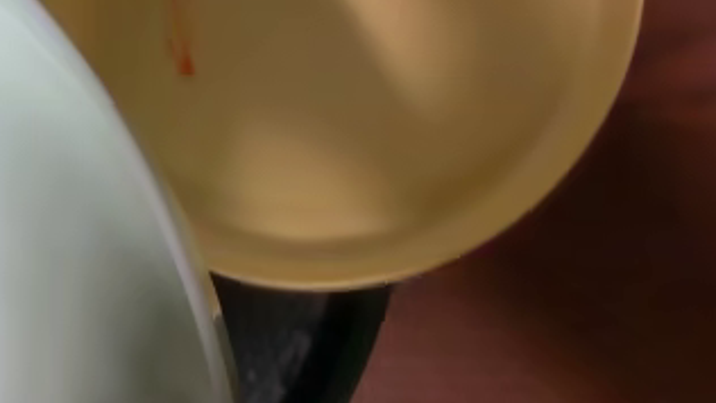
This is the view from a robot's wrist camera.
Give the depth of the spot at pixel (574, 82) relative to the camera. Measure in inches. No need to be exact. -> 9 inches
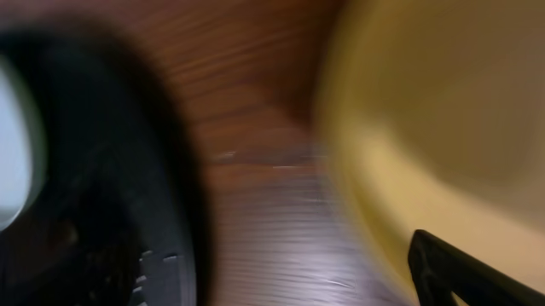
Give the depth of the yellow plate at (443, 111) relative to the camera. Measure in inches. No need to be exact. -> 5 inches
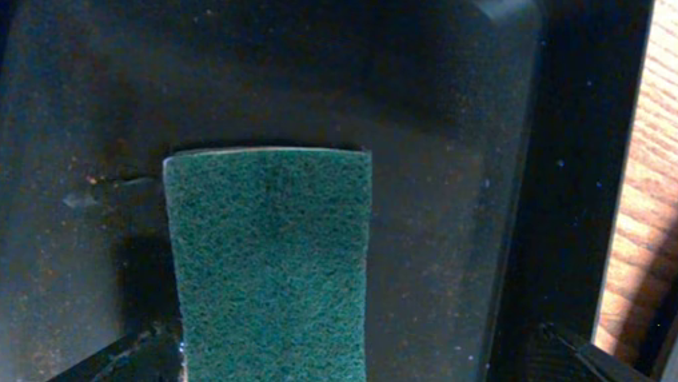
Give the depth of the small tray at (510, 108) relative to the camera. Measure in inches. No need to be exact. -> 7 inches
